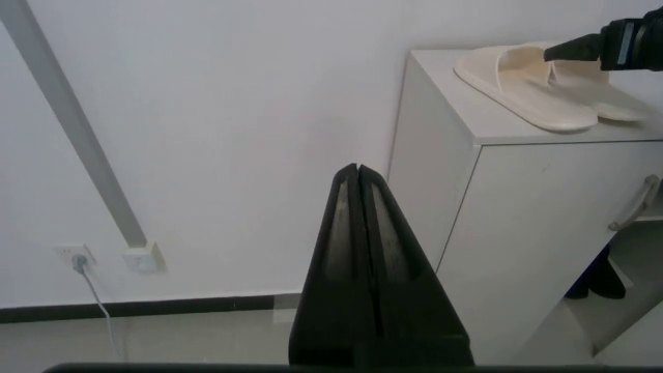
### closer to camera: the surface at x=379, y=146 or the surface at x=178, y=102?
the surface at x=178, y=102

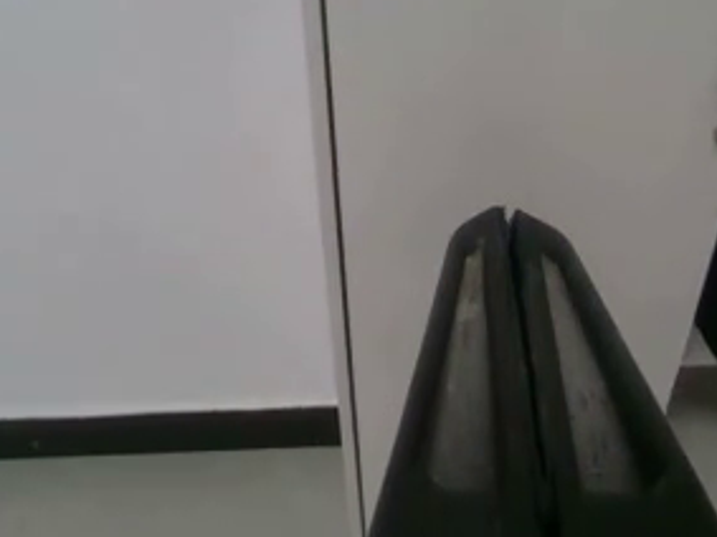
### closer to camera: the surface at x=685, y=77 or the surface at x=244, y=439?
the surface at x=685, y=77

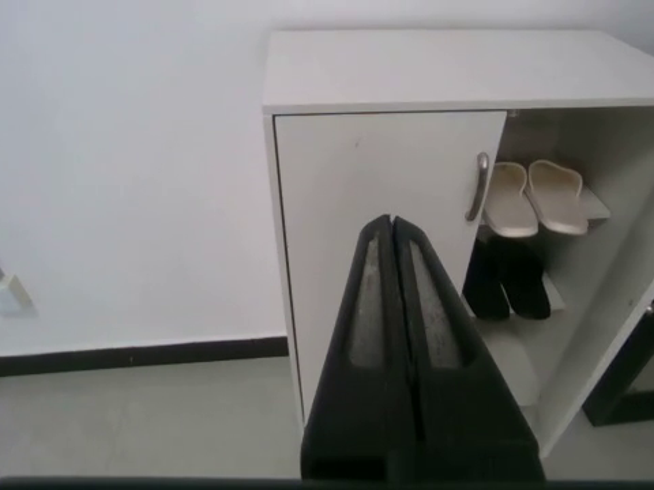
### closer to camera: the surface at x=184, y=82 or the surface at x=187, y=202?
the surface at x=184, y=82

